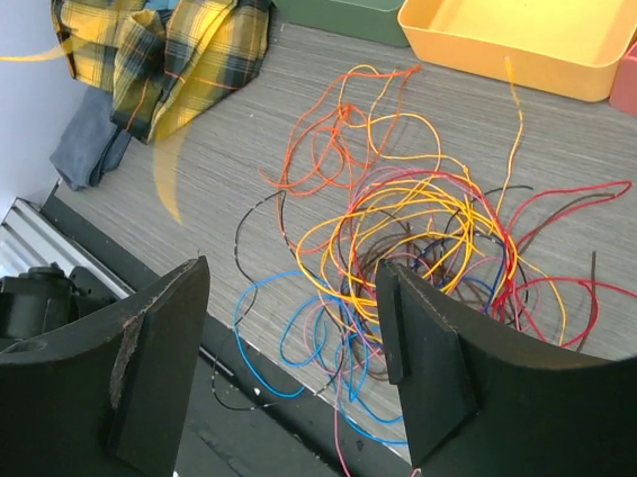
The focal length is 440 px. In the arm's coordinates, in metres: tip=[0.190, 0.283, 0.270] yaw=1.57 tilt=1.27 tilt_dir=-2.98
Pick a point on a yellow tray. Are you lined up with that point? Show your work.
Yellow tray: pixel (561, 12)
Where the gripper would land, going straight down: (439, 340)
Gap right in the image ≈ 0.135 m
Gap up in the image ≈ 0.272 m
Image right, in the arm's axes = (cos(yaw), sin(yaw)) = (cos(1.57), sin(1.57)) = (0.001, 1.000)
Image up, in the arm's axes = (-sin(yaw), cos(yaw)) = (-1.000, 0.001)
Move = gap right × image right + gap up × image up = 0.135 × (0.001, 1.000) + 0.272 × (-1.000, 0.001) = (-0.272, 0.135) m
Target = tip + move = (0.190, 0.283) + (-0.272, 0.135) = (-0.082, 0.418) m
Length of the move = √((-0.272)² + 0.135²) = 0.304 m
Lined up (within 0.02 m)? 0.304 ≥ 0.02, so no
